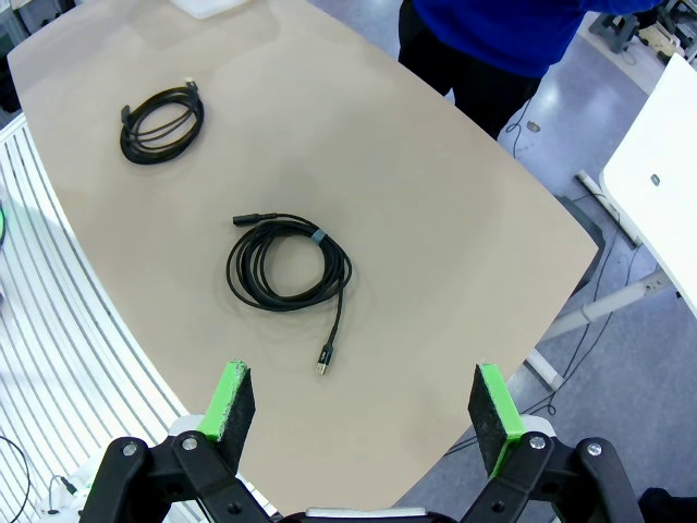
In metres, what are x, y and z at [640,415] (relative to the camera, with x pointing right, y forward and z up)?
(1.342, 1.366, -0.674)

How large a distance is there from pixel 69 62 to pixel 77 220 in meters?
0.410

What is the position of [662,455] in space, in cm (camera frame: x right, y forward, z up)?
(151.5, 130.3, -90.3)

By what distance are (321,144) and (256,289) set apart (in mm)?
238

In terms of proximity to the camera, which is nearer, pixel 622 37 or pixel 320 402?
pixel 320 402

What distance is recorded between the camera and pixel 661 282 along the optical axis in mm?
708

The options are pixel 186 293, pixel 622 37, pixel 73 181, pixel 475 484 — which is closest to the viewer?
pixel 186 293

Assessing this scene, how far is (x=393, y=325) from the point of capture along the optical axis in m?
0.473

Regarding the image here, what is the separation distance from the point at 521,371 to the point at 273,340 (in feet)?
4.136

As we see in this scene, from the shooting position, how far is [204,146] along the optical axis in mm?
531

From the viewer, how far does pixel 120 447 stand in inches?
3.27

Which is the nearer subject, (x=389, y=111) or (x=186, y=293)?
(x=186, y=293)

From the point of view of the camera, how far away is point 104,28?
618 mm

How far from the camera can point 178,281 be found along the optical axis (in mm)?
458

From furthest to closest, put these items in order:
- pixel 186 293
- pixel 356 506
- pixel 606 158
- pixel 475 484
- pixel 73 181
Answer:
pixel 606 158 > pixel 475 484 > pixel 73 181 > pixel 186 293 > pixel 356 506

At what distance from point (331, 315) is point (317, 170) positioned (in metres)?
0.205

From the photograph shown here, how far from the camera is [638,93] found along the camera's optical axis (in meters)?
2.265

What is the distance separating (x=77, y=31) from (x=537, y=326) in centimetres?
106.8

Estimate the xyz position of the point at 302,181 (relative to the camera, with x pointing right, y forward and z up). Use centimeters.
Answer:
(-6.4, 52.7, 12.0)

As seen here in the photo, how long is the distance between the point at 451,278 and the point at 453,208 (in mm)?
106

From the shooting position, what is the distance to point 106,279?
1.463ft

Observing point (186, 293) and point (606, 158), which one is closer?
point (186, 293)

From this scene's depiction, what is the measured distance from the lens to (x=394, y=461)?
0.415 metres
